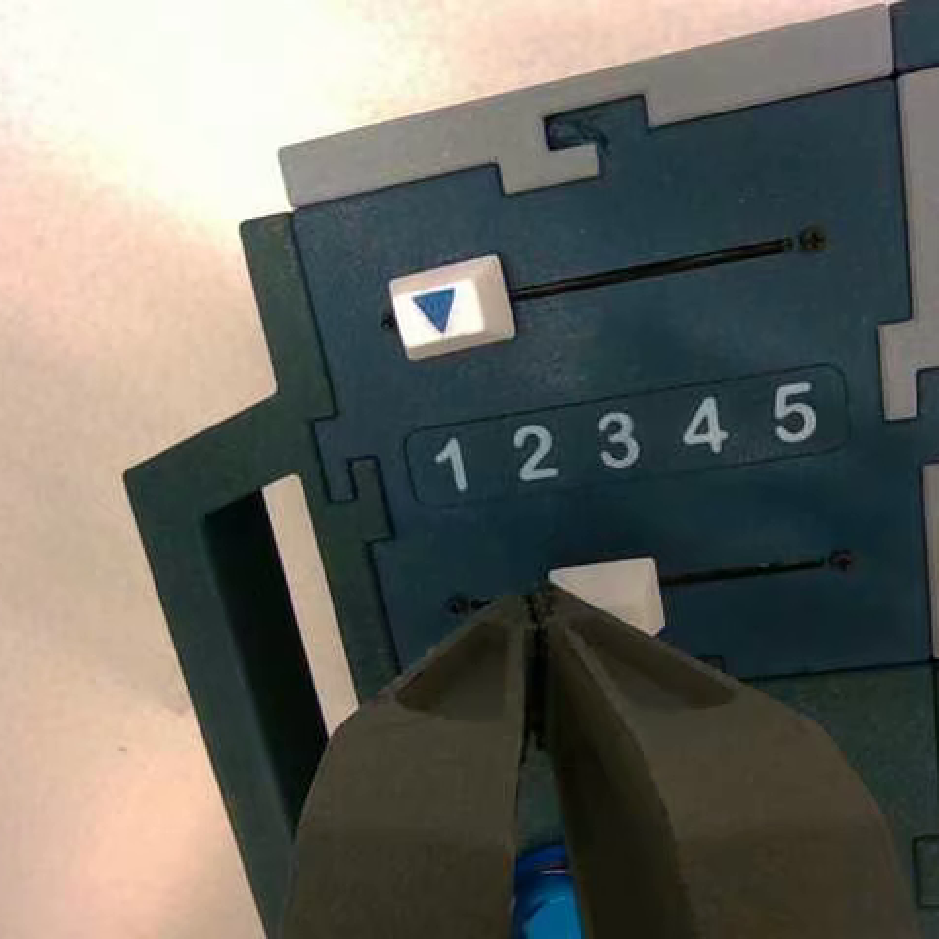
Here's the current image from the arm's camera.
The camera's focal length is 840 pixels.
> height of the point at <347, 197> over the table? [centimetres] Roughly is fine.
9 cm
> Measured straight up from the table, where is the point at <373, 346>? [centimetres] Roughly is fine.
9 cm
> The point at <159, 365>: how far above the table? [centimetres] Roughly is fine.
0 cm
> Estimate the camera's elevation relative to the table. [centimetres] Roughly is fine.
23 cm
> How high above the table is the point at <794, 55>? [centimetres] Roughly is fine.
9 cm
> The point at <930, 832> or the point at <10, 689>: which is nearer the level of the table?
the point at <10, 689>
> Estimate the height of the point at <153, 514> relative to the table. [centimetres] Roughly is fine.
9 cm
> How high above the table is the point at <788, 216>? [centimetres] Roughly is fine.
9 cm
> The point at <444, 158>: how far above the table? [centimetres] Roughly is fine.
9 cm
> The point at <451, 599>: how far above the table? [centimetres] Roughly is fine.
9 cm
